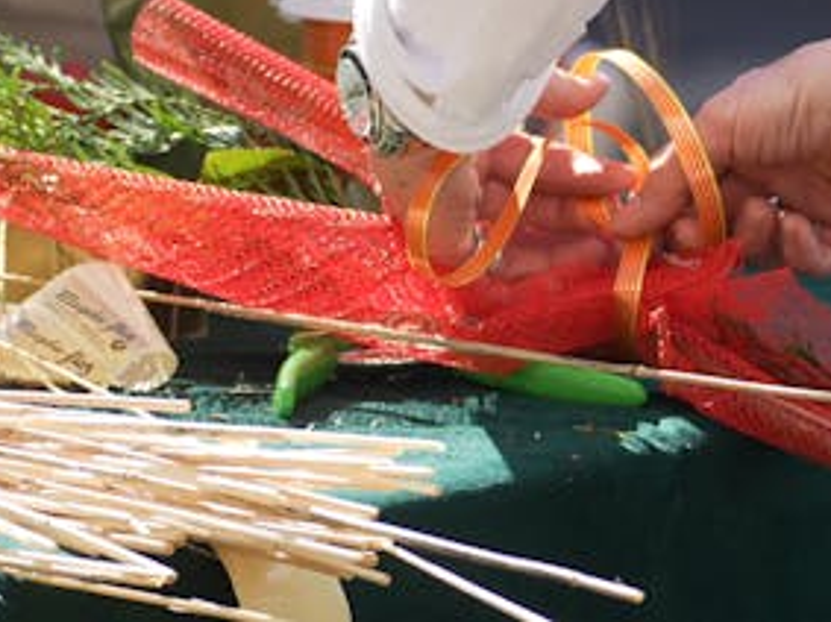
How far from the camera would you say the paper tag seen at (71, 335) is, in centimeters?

approx. 160 cm

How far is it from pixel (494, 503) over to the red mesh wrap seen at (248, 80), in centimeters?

approx. 31 cm

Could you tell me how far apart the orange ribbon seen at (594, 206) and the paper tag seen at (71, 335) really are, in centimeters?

approx. 26 cm

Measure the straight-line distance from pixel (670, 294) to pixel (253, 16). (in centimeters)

approx. 63 cm

